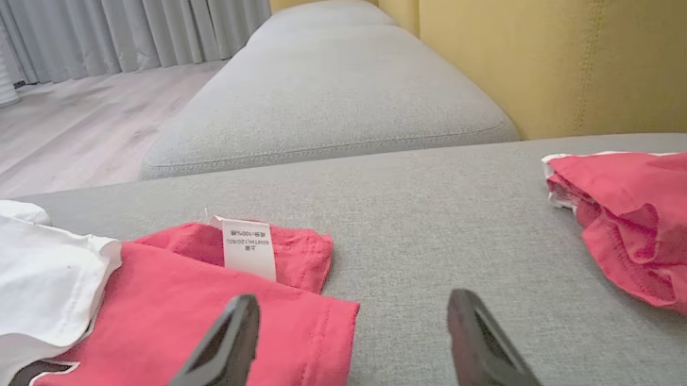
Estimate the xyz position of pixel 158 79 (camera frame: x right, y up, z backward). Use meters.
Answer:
(-1.251, 0.753, -3.310)

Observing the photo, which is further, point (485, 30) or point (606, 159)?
point (485, 30)

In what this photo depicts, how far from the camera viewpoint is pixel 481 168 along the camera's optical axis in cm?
41.2

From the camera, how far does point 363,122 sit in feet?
2.21

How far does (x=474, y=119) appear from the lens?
681 mm

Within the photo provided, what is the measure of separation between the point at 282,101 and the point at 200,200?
393 mm

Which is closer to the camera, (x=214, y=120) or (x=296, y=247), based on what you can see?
(x=296, y=247)

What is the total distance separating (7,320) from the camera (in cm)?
23.0

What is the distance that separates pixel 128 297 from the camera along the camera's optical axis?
0.760 feet

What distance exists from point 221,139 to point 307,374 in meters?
0.55

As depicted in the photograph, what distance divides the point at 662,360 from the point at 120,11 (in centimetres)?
411.6

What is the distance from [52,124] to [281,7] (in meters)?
1.41

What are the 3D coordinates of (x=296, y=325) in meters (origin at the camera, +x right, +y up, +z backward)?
(-0.020, -0.056, -0.192)

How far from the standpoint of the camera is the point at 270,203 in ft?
1.23

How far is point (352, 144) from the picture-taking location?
64.8cm

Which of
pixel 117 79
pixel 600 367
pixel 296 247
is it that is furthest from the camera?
pixel 117 79

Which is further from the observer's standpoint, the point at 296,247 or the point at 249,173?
the point at 249,173

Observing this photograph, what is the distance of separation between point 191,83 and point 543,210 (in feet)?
9.91

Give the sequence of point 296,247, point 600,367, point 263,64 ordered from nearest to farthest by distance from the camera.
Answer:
point 600,367 → point 296,247 → point 263,64

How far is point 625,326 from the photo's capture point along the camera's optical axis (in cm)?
22.0

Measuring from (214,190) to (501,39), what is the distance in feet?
1.93

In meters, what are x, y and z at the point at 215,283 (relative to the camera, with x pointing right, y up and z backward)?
(-0.062, -0.044, -0.224)

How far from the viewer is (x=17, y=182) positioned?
5.692ft
